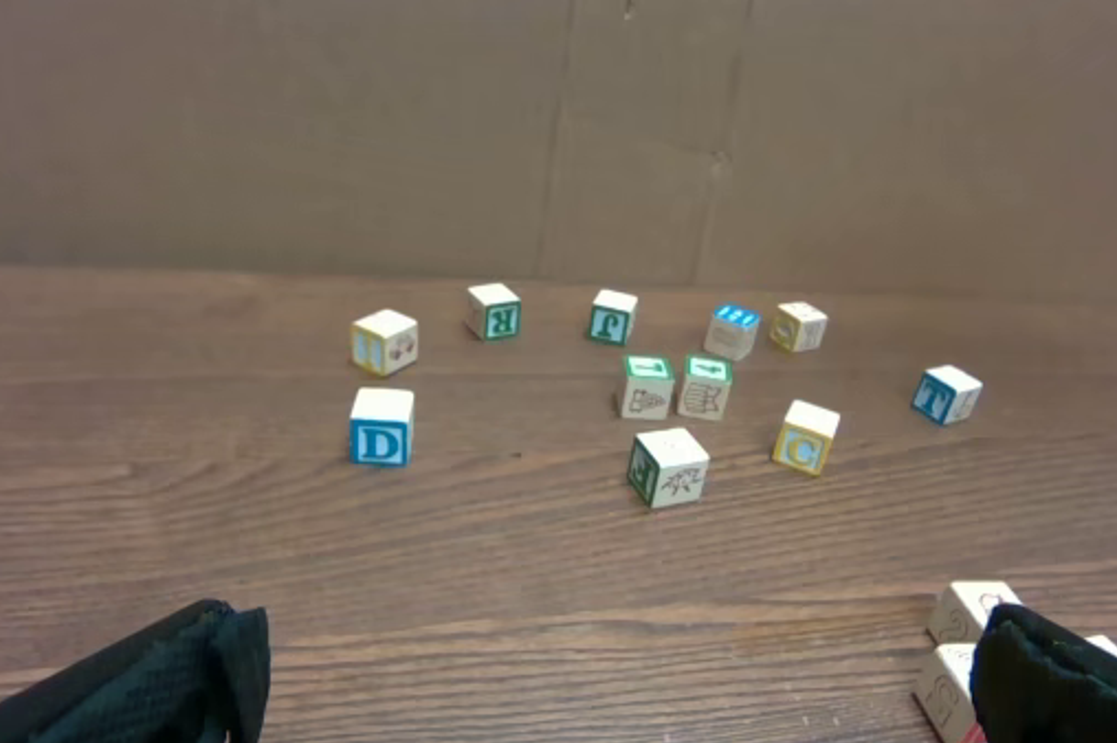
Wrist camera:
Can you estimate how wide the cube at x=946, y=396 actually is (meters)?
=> 0.040
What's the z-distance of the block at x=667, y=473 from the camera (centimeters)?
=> 37.3
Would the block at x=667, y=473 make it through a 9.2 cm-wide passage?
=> Yep
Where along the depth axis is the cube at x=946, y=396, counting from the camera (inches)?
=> 19.8
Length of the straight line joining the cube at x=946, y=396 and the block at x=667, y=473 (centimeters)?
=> 25.1
